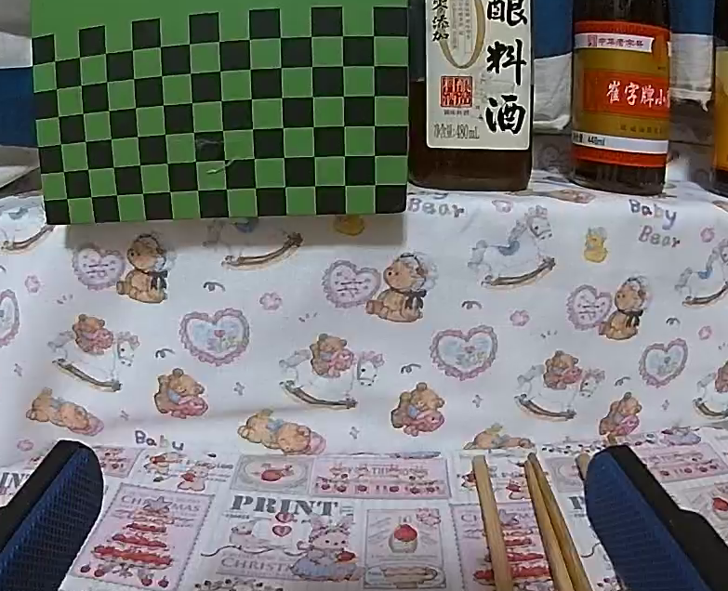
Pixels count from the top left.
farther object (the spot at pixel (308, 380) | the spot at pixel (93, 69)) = The spot at pixel (308, 380)
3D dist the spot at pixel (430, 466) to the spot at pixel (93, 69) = 0.269 metres
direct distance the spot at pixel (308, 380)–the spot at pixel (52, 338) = 0.147 metres
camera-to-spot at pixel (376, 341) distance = 0.303 metres
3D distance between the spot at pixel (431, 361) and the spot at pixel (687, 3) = 0.294 metres
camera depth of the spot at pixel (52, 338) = 0.286 metres
